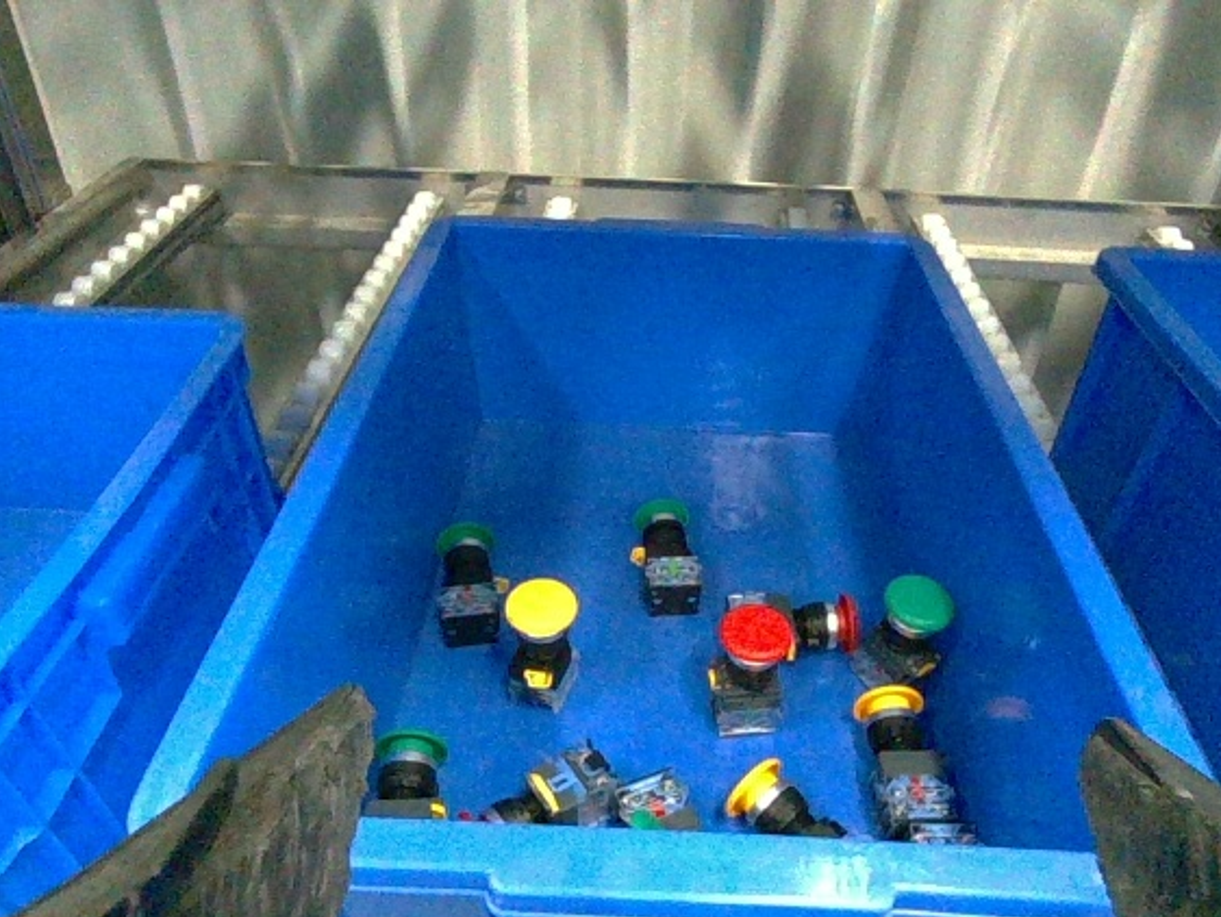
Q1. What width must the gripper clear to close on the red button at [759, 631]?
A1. Roughly 4.1 centimetres.

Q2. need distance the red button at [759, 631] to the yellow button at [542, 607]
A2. About 11.8 centimetres.

